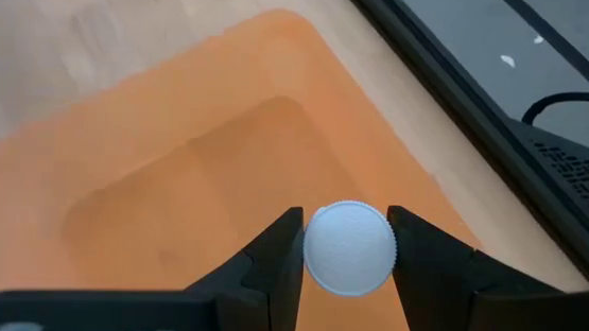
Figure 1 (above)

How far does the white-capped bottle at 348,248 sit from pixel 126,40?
I'd say 23.8 cm.
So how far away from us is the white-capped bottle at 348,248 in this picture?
Roughly 9.0 cm.
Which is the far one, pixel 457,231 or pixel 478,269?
Pixel 457,231, by depth.
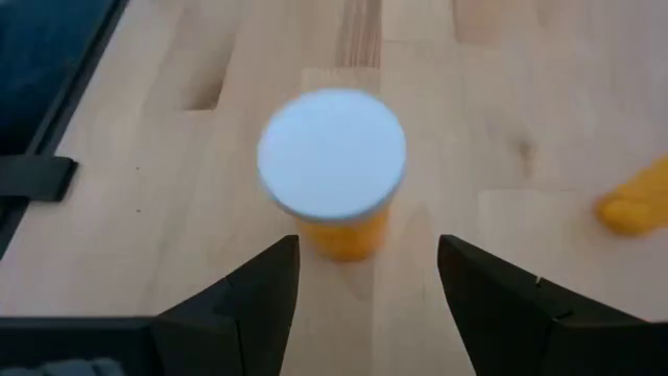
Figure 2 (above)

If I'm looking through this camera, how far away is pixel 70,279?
15.8 cm from the camera.
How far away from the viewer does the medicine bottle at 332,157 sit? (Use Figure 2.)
Maybe 9.6 cm.
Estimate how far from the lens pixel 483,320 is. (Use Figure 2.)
About 7.9 cm.
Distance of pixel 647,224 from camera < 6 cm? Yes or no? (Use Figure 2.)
no
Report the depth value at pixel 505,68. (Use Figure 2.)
Maybe 18.5 cm.
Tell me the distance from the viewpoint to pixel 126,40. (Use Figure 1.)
Depth: 25.1 cm.
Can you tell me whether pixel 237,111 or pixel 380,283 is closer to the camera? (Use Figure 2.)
Closer: pixel 380,283
